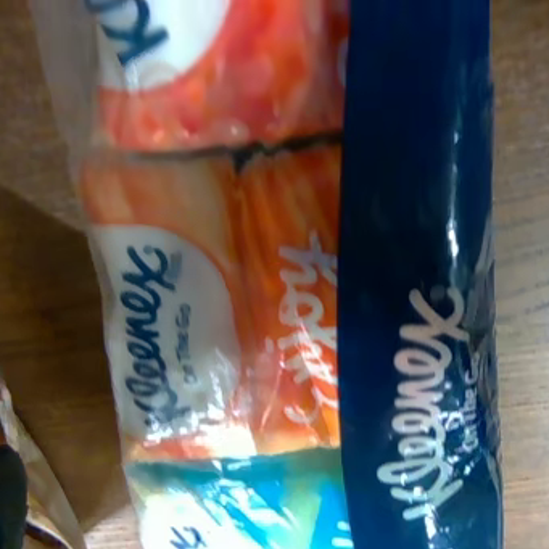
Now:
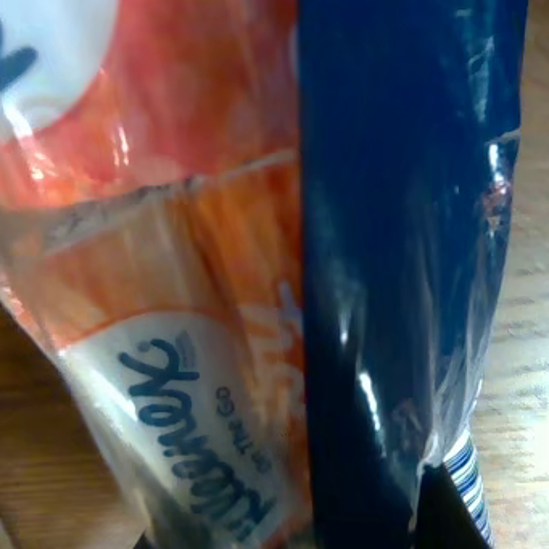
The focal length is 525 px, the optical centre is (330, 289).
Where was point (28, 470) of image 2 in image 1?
[63, 413]
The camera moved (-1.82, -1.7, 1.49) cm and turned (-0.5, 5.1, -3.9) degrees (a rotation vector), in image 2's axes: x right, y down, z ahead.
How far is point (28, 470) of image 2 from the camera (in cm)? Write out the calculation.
Match in image 1: (63, 413)
Lens distortion: small
Without the rotation = (63, 413) rotated by (0.5, -5.1, 3.9) degrees = (-6, 394)
Parallax in y = 394 - 470 = -76 px
Pixels from centre = 394 - 289 = 105 px
Depth = (focal length * move down - pixels from centre * move ahead) / parallax = (525 * (-1.7) - 105 * 1.49) / (-76) = (-892.5 - 156.45) / (-76) = -1048.95 / (-76) = 13.8 cm
